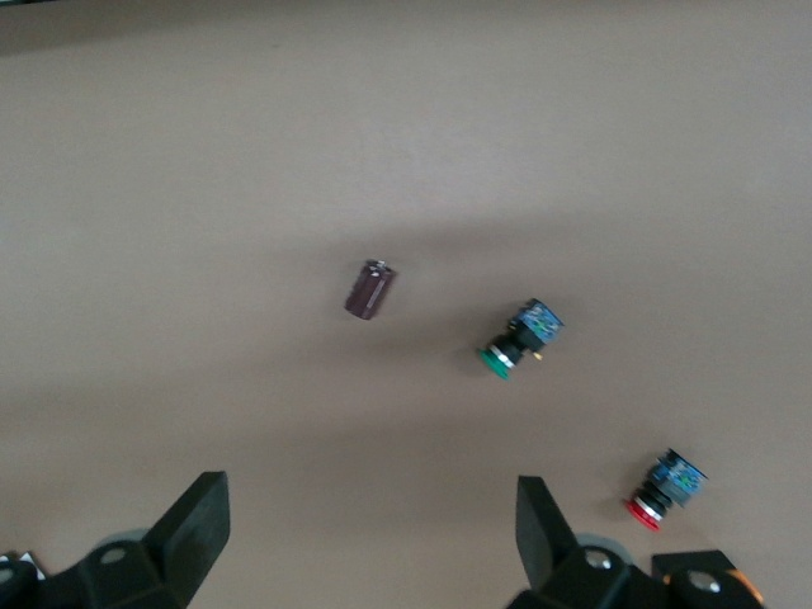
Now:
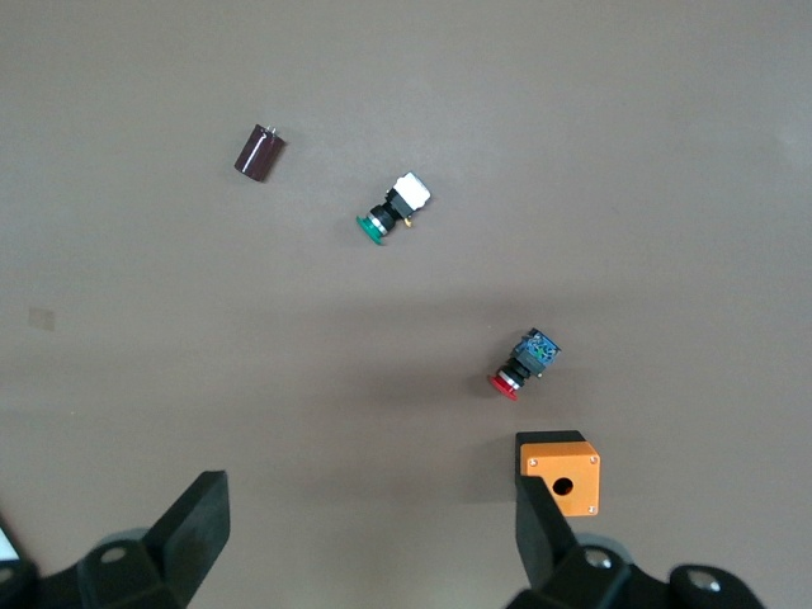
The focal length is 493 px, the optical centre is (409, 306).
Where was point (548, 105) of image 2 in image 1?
[686, 215]
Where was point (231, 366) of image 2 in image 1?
[345, 503]
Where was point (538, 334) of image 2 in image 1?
[680, 460]
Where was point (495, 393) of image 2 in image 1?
[630, 517]
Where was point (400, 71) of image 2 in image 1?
[519, 190]
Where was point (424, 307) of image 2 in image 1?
[550, 434]
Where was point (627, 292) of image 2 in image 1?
[774, 406]
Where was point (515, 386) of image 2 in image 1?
[656, 517]
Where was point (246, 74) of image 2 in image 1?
[349, 204]
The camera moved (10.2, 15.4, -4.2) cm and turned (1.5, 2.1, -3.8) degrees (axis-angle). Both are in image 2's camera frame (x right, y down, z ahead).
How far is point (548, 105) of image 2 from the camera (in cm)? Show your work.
Match in image 1: (686, 215)
Lens distortion: small
Corrected for the turn = (686, 215) rotated by (-1.5, -2.1, 3.8) degrees = (667, 247)
Disparity in y = 247 - 105 = 142 px
Pixels from centre = 247 - 306 = -59 px
Depth = (focal length * move down - pixels from centre * move ahead) / disparity = (493 * 15.4 - (-59) * (-4.2)) / 142 = (7592.2 - 247.8) / 142 = 7344.4 / 142 = 51.7 cm
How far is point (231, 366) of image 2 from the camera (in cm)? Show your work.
Match in image 1: (345, 503)
Lens distortion: small
Corrected for the turn = (345, 503) rotated by (-1.5, -2.1, 3.8) degrees = (312, 514)
Disparity in y = 514 - 366 = 148 px
Pixels from centre = 514 - 306 = 208 px
Depth = (focal length * move down - pixels from centre * move ahead) / disparity = (493 * 15.4 - 208 * (-4.2)) / 148 = (7592.2 - (-873.6)) / 148 = 8465.8 / 148 = 57.2 cm
